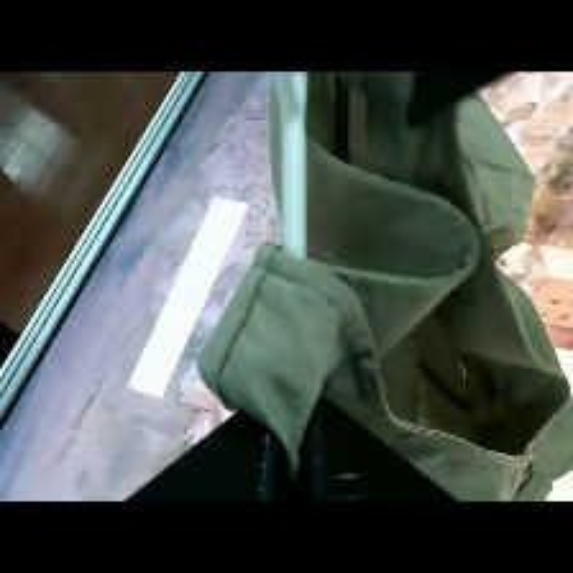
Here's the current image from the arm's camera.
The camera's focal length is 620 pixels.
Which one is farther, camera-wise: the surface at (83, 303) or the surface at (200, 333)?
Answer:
The surface at (83, 303).
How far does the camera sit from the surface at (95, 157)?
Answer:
2710 millimetres.
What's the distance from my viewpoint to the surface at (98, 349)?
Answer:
905 millimetres.
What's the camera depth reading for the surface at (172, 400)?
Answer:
795 millimetres.
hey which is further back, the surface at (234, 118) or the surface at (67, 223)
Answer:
The surface at (67, 223).
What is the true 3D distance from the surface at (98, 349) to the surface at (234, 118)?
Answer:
457 millimetres.
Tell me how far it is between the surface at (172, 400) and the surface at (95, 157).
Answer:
2162 millimetres.
